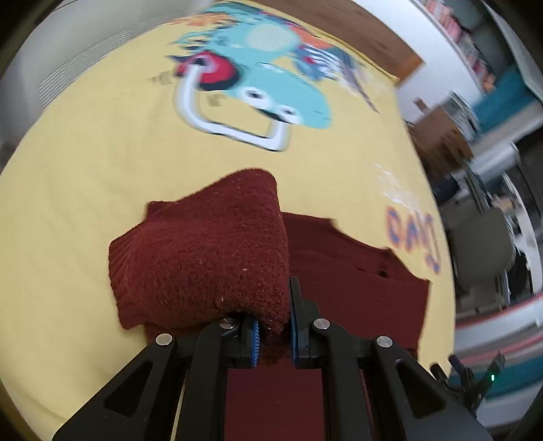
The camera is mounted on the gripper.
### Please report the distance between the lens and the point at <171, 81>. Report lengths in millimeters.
366 millimeters.

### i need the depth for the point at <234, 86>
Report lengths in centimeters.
About 44.7 centimeters.

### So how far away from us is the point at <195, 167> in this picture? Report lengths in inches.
It's 12.5 inches away.

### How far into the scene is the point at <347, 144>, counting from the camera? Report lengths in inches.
I'd say 22.5 inches.

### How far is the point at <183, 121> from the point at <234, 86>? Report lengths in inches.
Around 8.2 inches.

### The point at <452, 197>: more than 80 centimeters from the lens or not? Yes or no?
Yes.

